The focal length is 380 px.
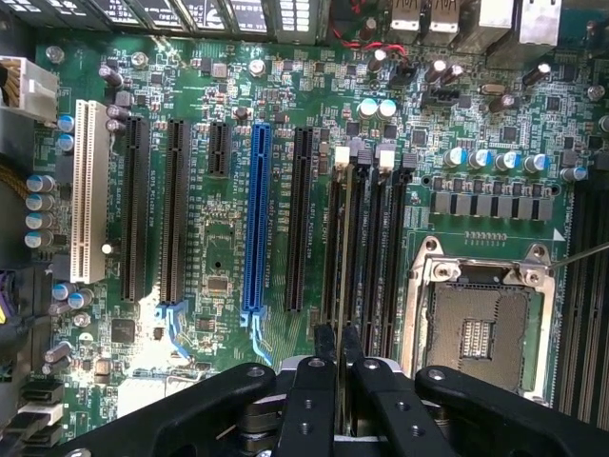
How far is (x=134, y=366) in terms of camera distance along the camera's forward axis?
19.1cm

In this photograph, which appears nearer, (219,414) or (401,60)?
(219,414)

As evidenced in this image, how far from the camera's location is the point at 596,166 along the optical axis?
184 mm

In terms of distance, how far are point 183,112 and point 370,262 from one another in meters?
0.12

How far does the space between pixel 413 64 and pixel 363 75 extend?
0.088 ft

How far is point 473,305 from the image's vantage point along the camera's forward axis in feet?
0.62

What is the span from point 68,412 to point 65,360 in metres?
0.03

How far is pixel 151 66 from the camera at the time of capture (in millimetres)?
183

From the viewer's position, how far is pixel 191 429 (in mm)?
85

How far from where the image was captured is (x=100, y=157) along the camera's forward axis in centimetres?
17.6

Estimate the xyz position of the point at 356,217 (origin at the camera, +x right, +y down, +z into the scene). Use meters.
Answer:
(0.026, -0.008, 0.184)

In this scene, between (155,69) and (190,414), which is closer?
(190,414)

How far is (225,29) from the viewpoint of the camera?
17.7 cm

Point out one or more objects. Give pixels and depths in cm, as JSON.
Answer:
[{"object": "metal CPU socket", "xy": [476, 325], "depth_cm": 19.1}, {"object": "white latch", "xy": [343, 157], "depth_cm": 16.8}, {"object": "ram", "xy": [343, 249], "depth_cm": 18.6}, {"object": "blue connector", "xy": [255, 219], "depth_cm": 18.2}]

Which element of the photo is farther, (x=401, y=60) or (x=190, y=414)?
(x=401, y=60)

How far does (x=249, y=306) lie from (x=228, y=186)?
0.06 meters

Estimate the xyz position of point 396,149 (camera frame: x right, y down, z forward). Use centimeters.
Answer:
(4.6, -4.2, 18.6)

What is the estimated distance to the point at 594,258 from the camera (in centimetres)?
18.9
